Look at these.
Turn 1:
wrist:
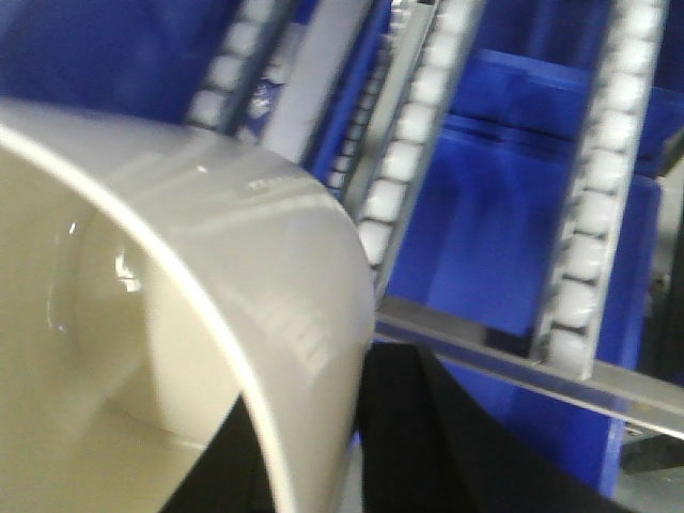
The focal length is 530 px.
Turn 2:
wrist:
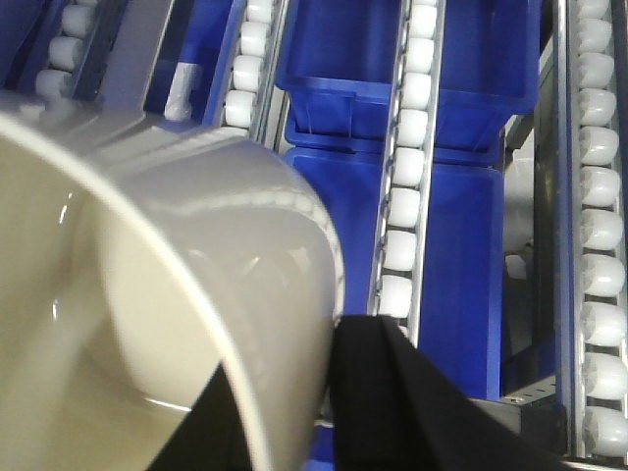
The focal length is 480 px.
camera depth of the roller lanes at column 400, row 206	14.7 in
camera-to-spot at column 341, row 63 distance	31.3 in
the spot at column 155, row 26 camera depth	15.2 in
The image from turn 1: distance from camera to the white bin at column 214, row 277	2.8 in
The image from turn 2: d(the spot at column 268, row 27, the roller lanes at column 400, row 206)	8.0 in
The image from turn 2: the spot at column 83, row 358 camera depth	6.3 in
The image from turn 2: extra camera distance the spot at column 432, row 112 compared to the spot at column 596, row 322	2.2 in
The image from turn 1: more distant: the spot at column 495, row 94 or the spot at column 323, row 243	the spot at column 495, row 94
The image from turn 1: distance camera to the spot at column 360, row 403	3.9 in
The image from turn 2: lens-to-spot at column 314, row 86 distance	26.8 in
